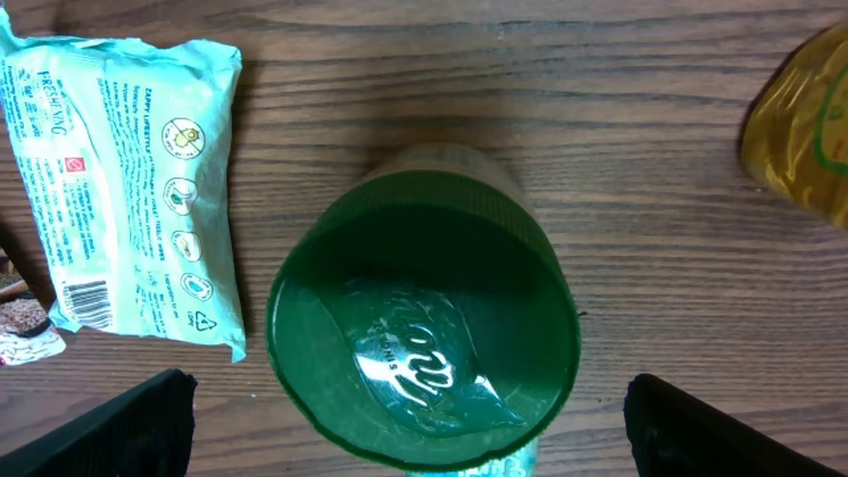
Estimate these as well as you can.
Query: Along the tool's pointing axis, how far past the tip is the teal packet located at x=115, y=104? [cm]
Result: 6.5
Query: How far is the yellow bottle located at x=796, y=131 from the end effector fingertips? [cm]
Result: 13.2
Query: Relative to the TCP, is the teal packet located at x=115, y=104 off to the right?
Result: No.
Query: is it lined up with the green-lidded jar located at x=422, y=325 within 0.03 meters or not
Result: Yes.
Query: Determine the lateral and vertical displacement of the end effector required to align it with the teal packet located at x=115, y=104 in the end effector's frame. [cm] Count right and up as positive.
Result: (-9.5, 5.3)
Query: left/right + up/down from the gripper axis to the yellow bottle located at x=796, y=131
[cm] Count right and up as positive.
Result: (11.0, 4.7)
